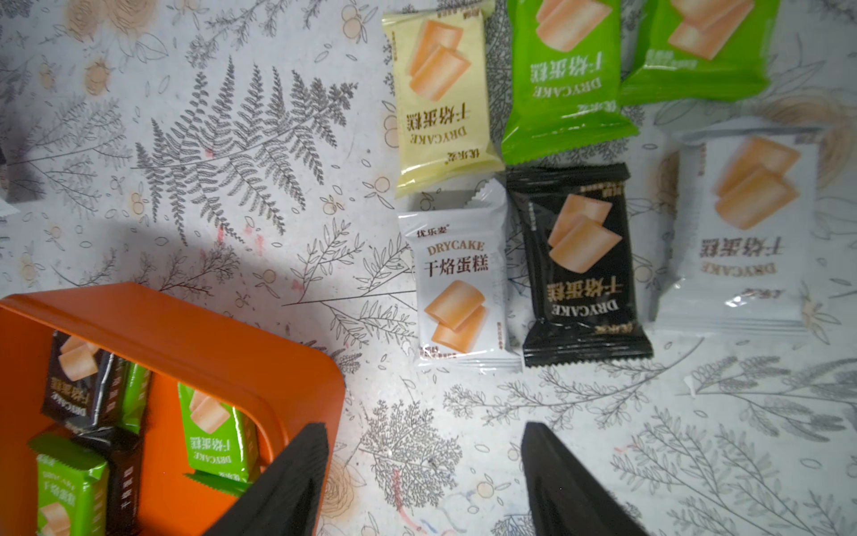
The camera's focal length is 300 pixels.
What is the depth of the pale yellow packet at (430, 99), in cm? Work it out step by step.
True span ≈ 4.3 cm
Opposite edges: (396, 102), (487, 95)
Apparent span = √((487 - 396)² + (102 - 95)²) = 91 px
Distance from the camera = focal length × true span / apparent span = 300 × 4.3 / 91 = 14.2 cm
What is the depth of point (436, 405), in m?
0.169
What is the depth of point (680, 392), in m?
0.145
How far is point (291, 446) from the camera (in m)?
0.080
